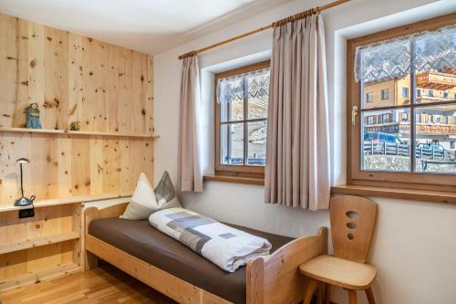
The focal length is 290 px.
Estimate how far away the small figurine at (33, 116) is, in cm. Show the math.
Opposite edges: (33, 102), (33, 128)
Real span: about 23.7 cm
Apparent span = 128 - 102 = 26 px
Distance from the camera = focal length * real span / apparent span = 290 * 23.7 / 26 = 264.3 cm
